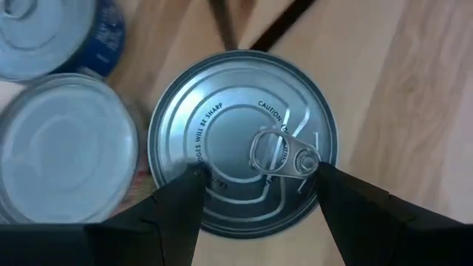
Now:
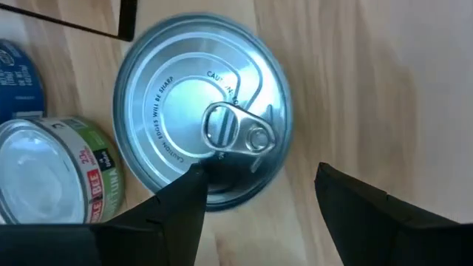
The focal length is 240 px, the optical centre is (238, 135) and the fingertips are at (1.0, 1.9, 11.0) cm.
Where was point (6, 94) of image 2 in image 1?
[92, 48]
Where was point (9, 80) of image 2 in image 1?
[104, 37]
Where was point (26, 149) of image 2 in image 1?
[86, 112]
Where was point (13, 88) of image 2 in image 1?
[101, 45]
